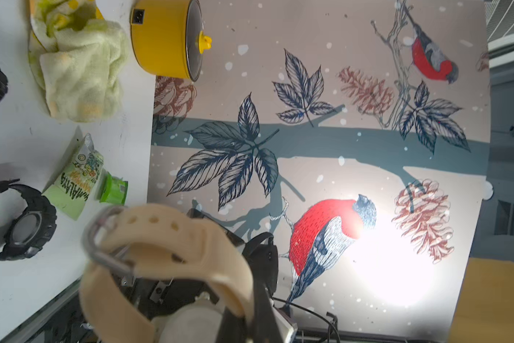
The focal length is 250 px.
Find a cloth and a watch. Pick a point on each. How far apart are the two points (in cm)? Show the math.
Cloth: at (78, 44), depth ≈ 29.8 cm
Watch: at (32, 228), depth ≈ 27.1 cm
Offset in the image plane ≈ 20.4 cm
Depth offset = 29.8 - 27.1 = 2.7 cm
Straight-line distance = √(offset in the image plane² + depth offset²) = √(20.4² + 2.7²) = 20.6 cm
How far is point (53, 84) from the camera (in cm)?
29.2
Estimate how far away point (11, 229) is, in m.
0.278
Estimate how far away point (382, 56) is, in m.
0.717
